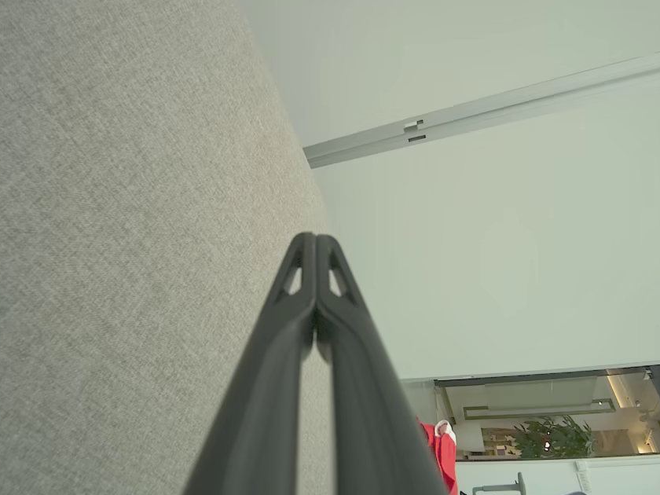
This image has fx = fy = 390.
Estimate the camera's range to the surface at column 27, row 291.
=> 0.115m
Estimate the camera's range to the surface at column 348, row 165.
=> 0.791m
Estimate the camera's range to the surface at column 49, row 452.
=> 0.119m
